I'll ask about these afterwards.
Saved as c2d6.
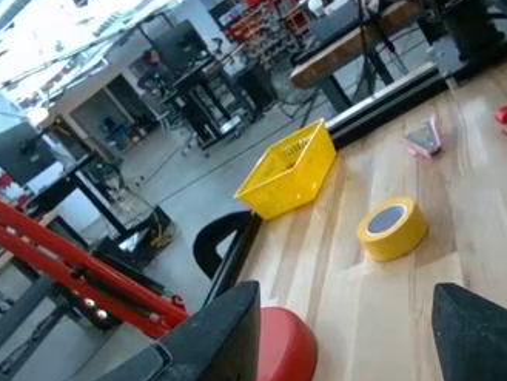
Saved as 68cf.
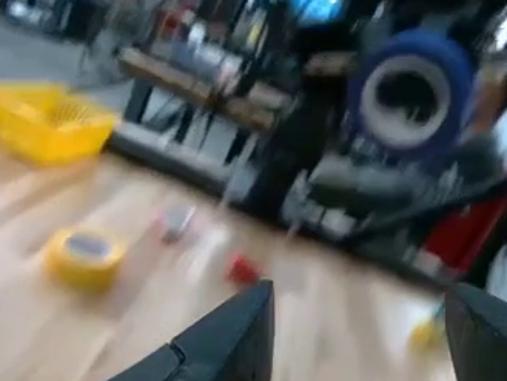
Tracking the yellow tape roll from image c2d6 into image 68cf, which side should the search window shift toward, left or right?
left
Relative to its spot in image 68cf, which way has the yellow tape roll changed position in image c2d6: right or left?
right
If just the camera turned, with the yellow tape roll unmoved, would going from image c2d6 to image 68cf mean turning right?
yes
